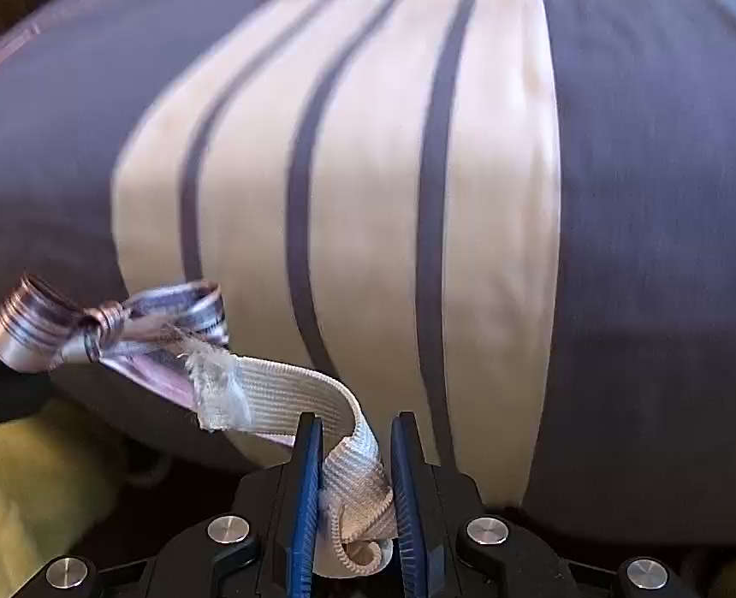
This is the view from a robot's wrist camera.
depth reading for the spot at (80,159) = 24.7 cm.
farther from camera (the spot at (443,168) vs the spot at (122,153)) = The spot at (122,153).
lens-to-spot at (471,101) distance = 20.0 cm.
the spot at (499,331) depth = 19.1 cm.
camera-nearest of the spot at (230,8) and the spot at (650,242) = The spot at (650,242).
